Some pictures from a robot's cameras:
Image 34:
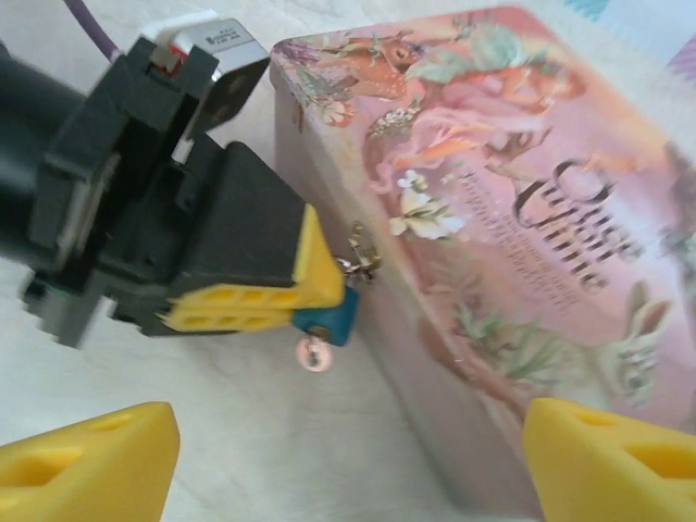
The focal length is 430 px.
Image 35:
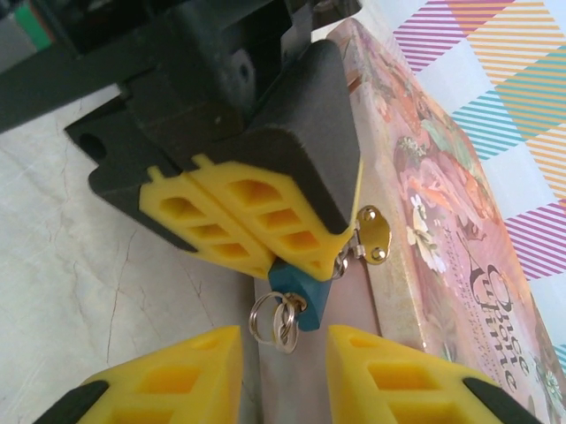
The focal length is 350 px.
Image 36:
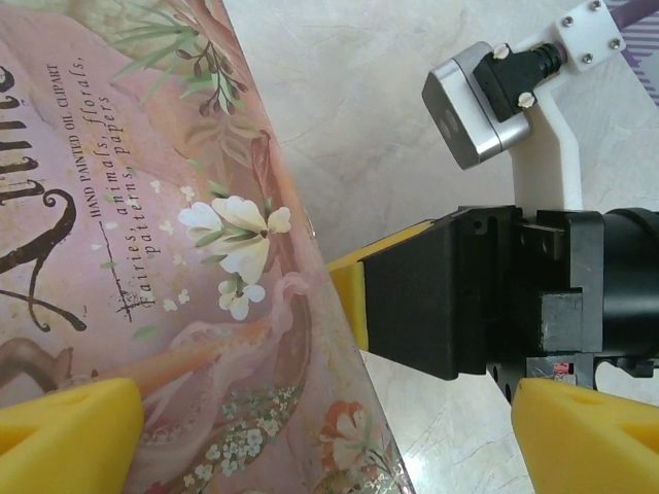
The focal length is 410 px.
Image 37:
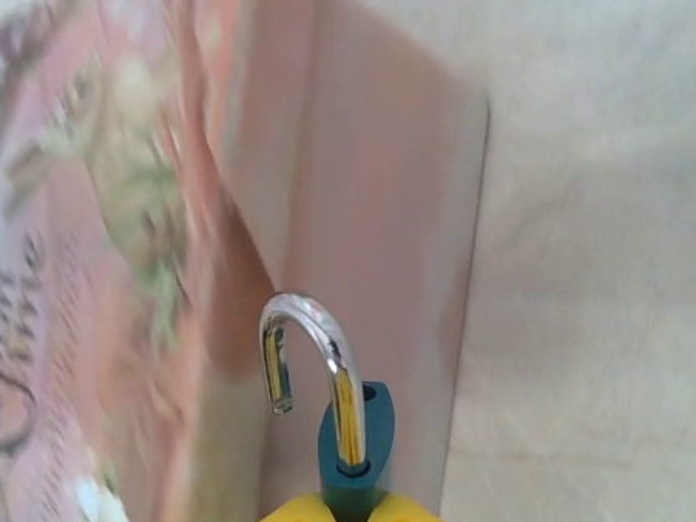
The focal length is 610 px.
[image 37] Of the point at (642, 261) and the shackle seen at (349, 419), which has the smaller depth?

Going with the shackle seen at (349, 419).

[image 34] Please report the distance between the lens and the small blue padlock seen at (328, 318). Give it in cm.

Depth: 17.1 cm.

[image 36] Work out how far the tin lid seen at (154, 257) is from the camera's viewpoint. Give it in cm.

Approximately 10.7 cm.

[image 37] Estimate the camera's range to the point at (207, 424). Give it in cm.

Roughly 9.7 cm.

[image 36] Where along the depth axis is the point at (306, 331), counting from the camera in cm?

Somewhere near 11.8 cm.

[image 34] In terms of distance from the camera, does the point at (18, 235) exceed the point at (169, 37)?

No

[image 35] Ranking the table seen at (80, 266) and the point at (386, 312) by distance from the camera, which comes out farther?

It would be the table seen at (80, 266).

